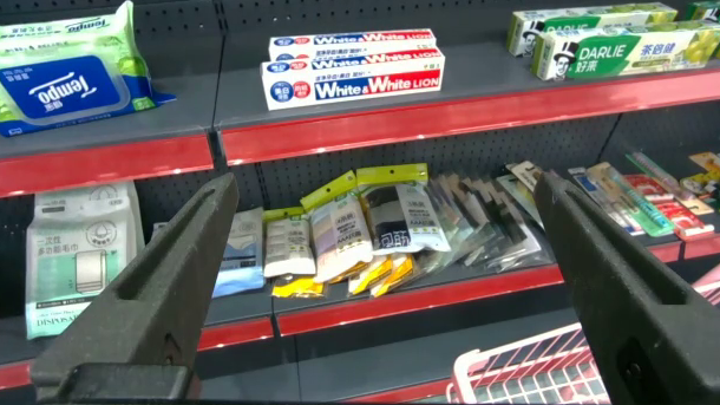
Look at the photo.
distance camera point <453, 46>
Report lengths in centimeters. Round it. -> 56 cm
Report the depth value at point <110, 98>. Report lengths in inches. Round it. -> 17 in
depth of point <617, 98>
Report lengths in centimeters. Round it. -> 49 cm
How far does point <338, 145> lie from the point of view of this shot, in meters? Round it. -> 0.44 m
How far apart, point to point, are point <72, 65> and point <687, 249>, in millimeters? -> 1087 mm
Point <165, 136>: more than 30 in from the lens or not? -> no
